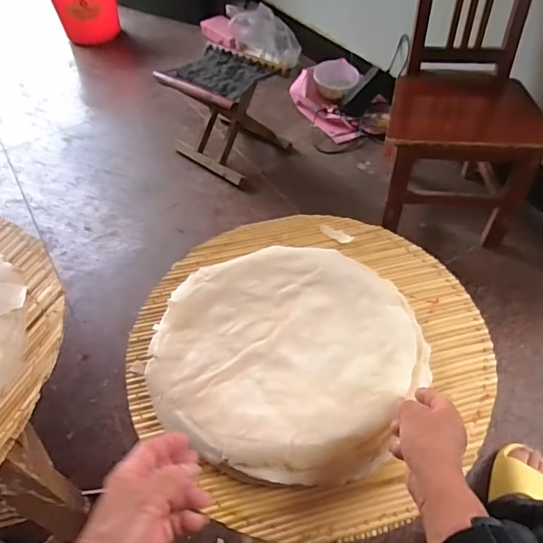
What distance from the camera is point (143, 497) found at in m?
0.342

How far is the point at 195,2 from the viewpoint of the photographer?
226.2 cm

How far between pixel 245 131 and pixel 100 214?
52.9 cm

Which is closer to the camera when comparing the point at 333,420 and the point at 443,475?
the point at 443,475

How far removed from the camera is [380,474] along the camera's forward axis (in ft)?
1.797

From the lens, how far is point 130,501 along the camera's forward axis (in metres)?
0.336

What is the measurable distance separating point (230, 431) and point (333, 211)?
3.079 ft

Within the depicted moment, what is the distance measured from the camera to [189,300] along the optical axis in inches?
27.37

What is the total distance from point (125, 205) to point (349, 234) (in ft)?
2.815

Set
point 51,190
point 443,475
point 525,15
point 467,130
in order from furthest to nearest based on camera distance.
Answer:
point 51,190
point 467,130
point 525,15
point 443,475

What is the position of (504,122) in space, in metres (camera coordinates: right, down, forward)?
(0.607, -0.389, 1.213)

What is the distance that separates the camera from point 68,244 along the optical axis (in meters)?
1.297

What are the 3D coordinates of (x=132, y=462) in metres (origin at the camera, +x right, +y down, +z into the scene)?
(-0.116, 0.160, 0.388)

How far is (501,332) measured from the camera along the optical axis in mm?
1030

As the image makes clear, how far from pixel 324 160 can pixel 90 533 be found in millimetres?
1274

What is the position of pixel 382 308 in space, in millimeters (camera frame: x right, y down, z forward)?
(159, 53, 669)

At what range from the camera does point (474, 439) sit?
0.587 m

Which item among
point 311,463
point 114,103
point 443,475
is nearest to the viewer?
point 443,475

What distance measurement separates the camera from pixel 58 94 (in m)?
1.974

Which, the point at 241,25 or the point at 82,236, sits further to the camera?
the point at 241,25

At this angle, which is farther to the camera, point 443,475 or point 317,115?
point 317,115

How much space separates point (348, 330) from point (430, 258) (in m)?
0.223

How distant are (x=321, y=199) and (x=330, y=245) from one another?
62.8 cm
